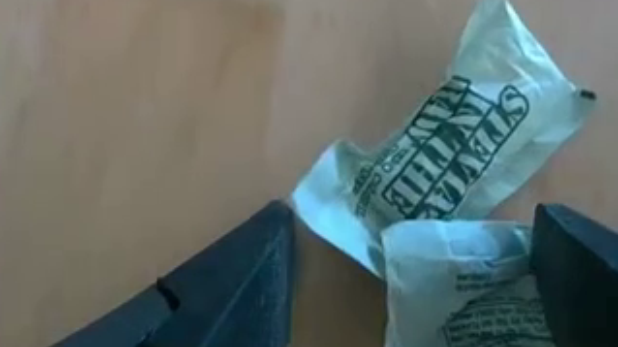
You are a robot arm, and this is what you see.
In this image, the depth of the surface at (429, 270) is roughly 3.8 in.
The surface at (105, 192) is at a depth of 4.4 in.
The range from the camera to the surface at (196, 95) is 4.5 in.
From where the picture was taken, the surface at (47, 233) is about 4.4 in away.
